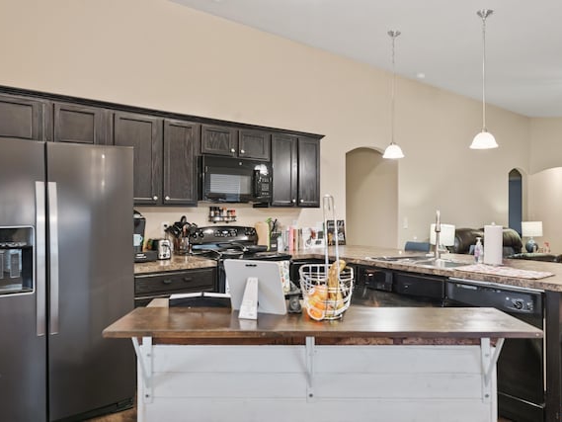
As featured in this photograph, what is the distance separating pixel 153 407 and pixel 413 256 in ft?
9.51

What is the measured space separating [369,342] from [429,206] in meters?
5.28

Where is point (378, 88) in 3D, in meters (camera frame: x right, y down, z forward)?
(1.35, -1.68, 6.02)

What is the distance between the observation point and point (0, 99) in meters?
2.94

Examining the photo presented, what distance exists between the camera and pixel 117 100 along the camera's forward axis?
12.5 feet

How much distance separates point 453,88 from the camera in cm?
683

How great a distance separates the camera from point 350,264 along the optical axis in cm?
395

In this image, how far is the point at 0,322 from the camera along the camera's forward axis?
2.55 m

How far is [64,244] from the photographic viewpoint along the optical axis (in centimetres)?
274

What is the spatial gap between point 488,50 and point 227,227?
3763 millimetres

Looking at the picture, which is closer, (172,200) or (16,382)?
(16,382)

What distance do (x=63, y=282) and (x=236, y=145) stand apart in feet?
6.84

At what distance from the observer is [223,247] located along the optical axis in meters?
4.27

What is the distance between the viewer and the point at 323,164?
5396mm

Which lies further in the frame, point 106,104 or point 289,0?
point 289,0

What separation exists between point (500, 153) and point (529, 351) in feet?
20.6

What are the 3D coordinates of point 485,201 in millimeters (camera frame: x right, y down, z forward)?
(3601, -174, 7662)

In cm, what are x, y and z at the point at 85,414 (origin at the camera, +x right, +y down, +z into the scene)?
(-126, 131, 286)

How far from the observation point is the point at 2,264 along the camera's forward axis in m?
2.58

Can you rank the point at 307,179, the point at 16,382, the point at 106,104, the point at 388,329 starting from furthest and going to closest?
the point at 307,179
the point at 106,104
the point at 16,382
the point at 388,329

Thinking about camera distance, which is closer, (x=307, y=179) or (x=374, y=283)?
(x=374, y=283)

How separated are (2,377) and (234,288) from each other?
1.72 metres

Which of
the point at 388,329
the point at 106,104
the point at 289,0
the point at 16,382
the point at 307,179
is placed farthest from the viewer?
the point at 307,179
